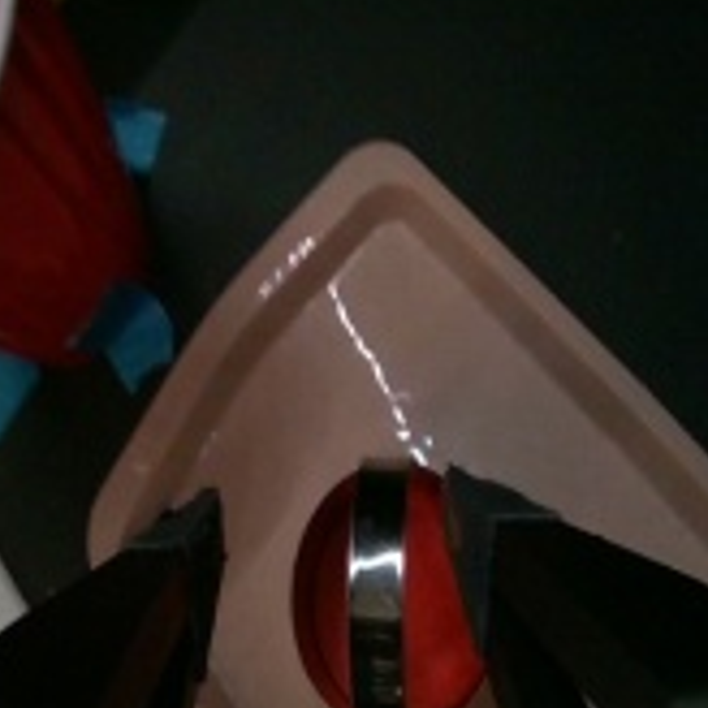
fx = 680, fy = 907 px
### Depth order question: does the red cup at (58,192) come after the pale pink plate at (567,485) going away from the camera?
No.

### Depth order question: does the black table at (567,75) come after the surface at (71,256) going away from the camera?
Yes.

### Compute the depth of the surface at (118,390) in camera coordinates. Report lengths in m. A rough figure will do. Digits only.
0.22

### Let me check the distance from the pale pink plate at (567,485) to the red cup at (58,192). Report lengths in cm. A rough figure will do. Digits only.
15

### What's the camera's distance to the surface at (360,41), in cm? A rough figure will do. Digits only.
24

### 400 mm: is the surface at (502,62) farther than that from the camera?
No.

